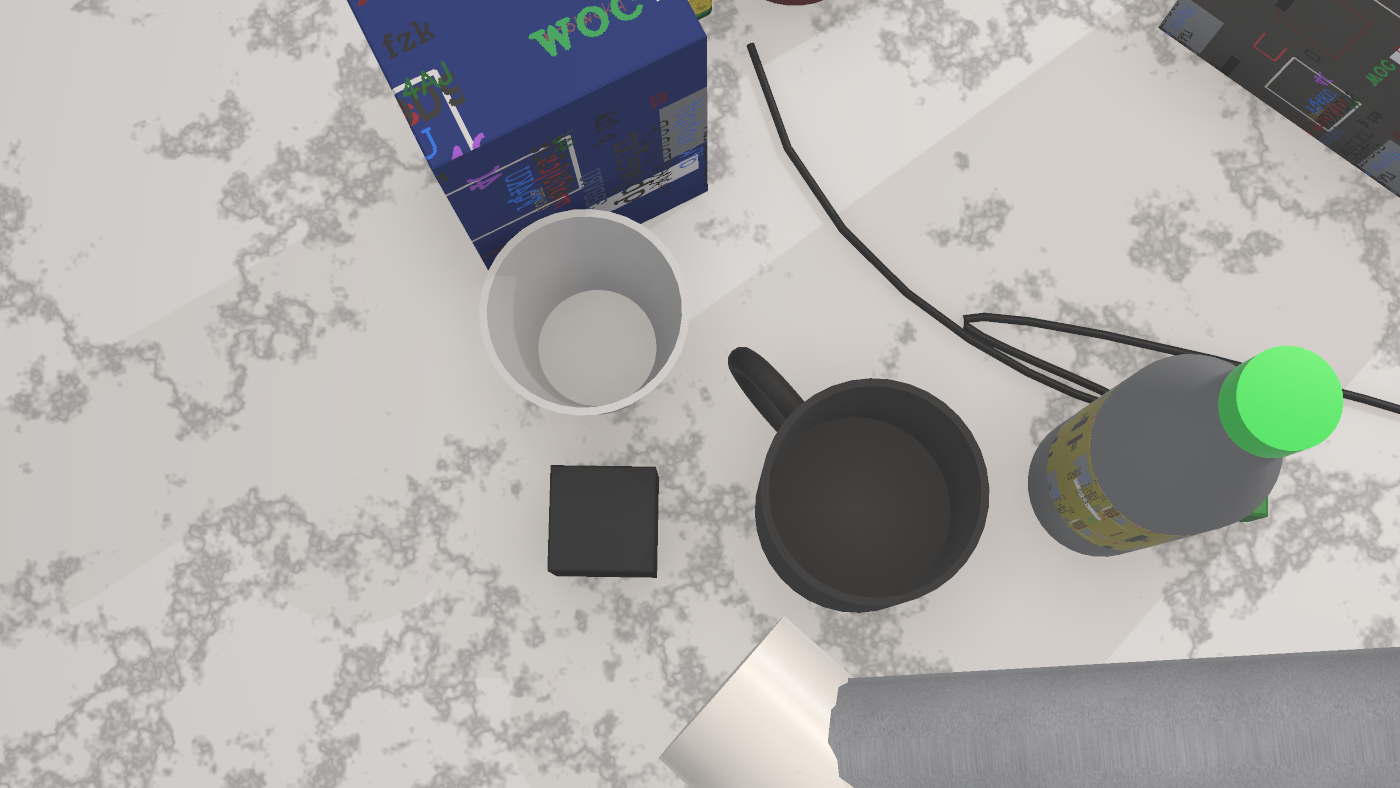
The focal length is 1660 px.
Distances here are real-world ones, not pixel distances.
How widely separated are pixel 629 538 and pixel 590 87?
19.4 cm

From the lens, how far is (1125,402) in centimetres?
55.3

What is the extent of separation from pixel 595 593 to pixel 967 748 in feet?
0.806

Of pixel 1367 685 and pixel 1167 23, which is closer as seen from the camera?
pixel 1367 685

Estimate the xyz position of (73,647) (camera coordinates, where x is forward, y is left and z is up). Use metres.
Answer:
(0.686, 0.259, -0.105)

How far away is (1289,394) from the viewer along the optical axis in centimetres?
46.6

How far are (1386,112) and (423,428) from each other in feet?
1.354

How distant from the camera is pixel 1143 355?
2.306 ft

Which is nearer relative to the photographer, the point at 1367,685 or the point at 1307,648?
the point at 1367,685

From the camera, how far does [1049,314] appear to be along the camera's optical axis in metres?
0.706

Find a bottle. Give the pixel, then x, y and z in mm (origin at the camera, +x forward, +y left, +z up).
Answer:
[1180, 448], at (521, -151, -17)

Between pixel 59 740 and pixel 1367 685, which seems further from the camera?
pixel 59 740

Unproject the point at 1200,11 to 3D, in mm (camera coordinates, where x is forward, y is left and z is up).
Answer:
(691, -208, 159)

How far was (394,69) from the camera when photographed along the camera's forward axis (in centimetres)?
53.6

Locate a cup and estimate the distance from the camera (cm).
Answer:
[584,312], 70.3 cm

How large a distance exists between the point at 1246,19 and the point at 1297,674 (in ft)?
1.066

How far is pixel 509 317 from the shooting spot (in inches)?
25.90

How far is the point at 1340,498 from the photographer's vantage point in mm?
693

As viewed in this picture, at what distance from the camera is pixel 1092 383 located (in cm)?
69.7
